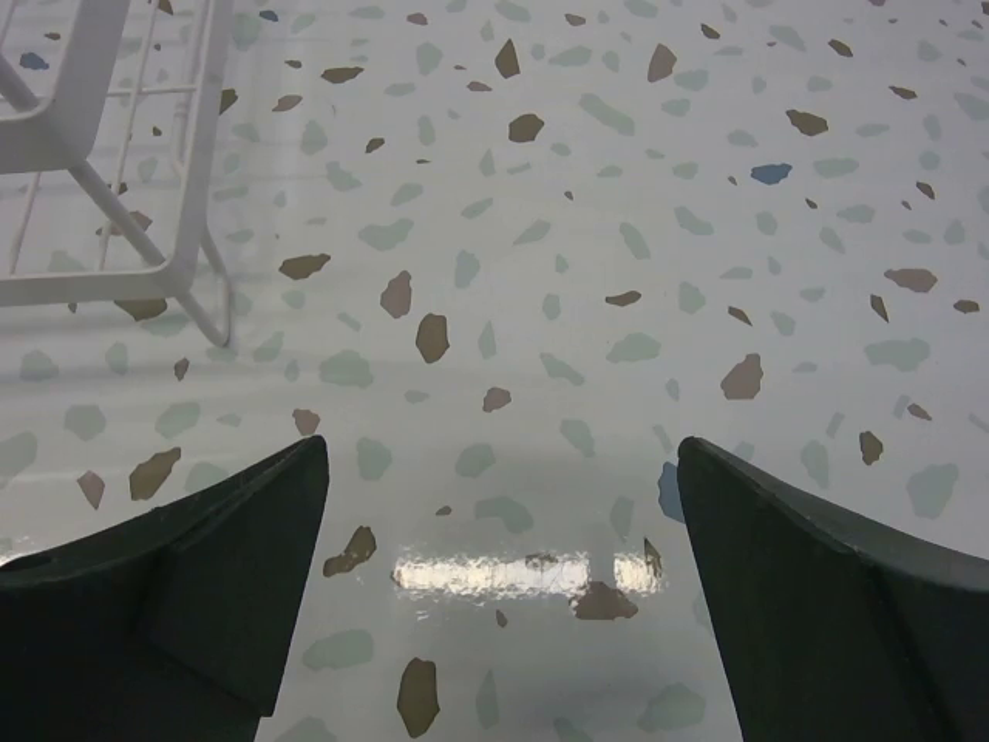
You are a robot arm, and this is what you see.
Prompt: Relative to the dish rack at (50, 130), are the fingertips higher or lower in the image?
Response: lower

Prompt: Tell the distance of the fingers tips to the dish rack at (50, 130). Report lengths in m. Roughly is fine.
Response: 0.12 m

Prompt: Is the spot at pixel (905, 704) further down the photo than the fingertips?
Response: yes

